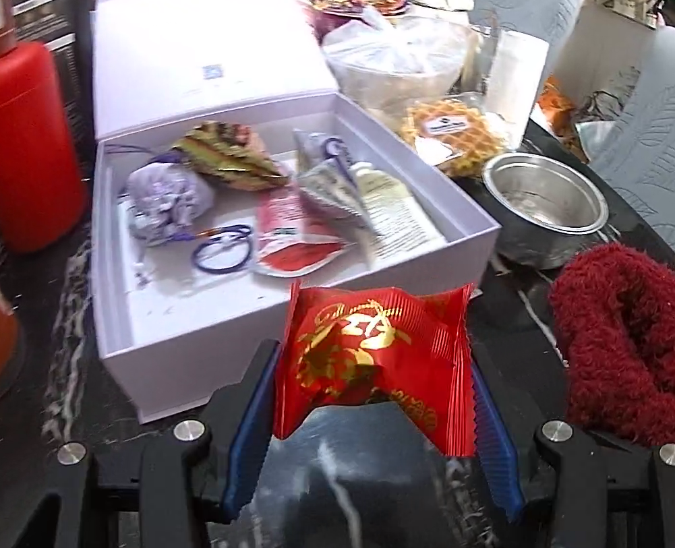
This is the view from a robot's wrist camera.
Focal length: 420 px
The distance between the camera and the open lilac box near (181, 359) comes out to 17.6cm.
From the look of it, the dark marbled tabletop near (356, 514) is 16.8cm from the camera.
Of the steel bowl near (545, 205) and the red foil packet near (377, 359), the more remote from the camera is the steel bowl.
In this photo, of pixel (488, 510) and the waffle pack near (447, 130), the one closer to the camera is pixel (488, 510).
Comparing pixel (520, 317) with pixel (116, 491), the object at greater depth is pixel (520, 317).
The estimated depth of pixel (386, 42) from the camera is 35.2cm.
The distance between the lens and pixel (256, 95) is 33.2cm.
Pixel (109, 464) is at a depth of 7.1cm.
